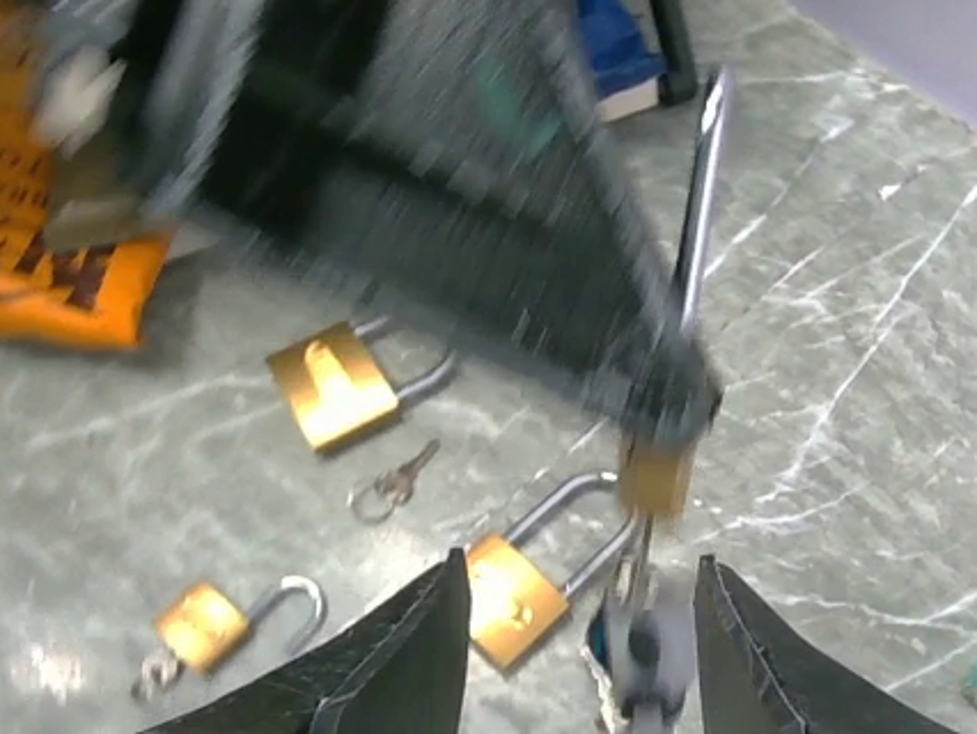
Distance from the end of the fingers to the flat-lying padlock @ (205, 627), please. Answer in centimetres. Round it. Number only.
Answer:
34
